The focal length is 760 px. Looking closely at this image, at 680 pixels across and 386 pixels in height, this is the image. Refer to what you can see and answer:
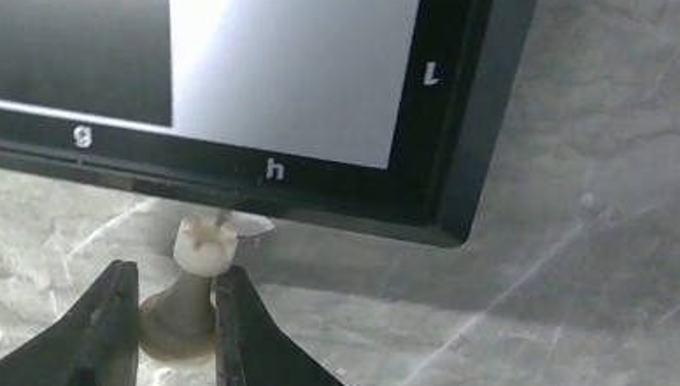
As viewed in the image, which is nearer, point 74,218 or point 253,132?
point 253,132

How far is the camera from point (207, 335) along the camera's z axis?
0.502ft

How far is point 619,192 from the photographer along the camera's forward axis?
5.22 inches

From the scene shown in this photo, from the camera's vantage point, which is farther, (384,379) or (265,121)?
(384,379)

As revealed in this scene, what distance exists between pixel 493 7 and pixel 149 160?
0.056 meters

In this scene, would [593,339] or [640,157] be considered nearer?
[640,157]

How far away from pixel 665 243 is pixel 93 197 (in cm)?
10.4

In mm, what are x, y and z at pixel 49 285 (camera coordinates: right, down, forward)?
(-66, 21, 166)

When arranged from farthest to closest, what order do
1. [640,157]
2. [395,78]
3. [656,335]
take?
[656,335] > [640,157] > [395,78]

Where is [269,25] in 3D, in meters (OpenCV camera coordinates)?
(-0.010, -0.023, 0.103)

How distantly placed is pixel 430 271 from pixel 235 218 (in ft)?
0.124

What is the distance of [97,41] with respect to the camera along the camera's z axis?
107 mm

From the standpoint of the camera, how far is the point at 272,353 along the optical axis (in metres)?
0.096

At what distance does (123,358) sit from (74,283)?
0.218 ft

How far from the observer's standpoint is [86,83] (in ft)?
0.367

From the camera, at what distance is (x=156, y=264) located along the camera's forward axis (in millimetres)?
157

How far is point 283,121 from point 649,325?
8.1 cm

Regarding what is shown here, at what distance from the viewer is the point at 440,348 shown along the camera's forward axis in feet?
0.525

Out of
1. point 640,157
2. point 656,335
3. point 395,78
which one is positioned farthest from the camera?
point 656,335

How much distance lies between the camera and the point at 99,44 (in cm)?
10.8

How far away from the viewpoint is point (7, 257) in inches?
6.40

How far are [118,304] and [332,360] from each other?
0.066 meters

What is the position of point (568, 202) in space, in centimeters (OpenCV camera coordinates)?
(3.7, 0.2, 13.5)
